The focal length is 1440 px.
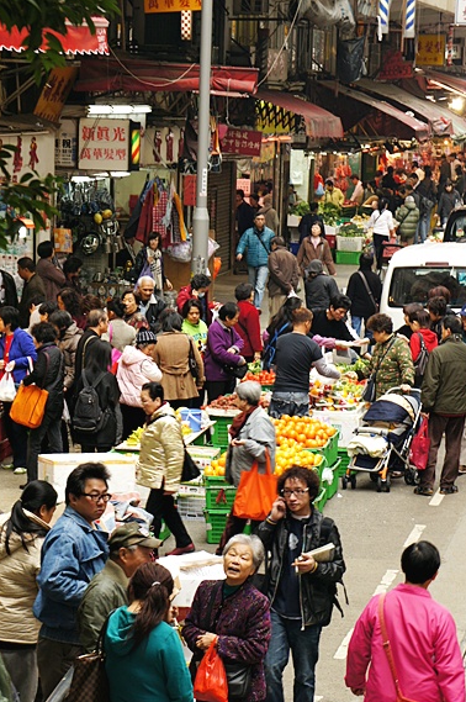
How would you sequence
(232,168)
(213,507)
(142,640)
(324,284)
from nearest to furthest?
(142,640) < (213,507) < (324,284) < (232,168)

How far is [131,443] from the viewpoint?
13.4 metres

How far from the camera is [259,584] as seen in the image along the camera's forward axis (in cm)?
839

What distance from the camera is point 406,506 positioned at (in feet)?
47.0

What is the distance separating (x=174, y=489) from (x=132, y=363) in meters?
2.71

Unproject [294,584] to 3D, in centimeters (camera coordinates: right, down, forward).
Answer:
(35, 135, 828)

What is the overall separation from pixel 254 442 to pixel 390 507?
3587 mm

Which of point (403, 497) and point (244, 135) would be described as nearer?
point (403, 497)

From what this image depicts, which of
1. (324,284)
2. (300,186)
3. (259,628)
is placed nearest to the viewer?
(259,628)

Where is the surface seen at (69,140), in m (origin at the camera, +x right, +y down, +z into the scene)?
(-2.39, -3.08, 21.12)

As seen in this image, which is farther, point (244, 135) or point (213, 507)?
point (244, 135)

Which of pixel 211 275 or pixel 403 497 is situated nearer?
pixel 403 497

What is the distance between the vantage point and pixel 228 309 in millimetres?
15708

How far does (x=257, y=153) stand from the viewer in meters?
26.0

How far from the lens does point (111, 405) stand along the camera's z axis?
1353 centimetres

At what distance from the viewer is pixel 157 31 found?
83.4 ft

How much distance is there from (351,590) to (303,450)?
206cm

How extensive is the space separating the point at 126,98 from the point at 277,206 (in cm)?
1387

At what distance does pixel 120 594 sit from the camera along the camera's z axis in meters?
6.71

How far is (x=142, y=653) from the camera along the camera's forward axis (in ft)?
19.9

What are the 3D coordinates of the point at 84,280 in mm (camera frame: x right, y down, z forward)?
(-2218, -1049, 21490)

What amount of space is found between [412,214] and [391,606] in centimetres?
2369

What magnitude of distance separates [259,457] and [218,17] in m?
17.1
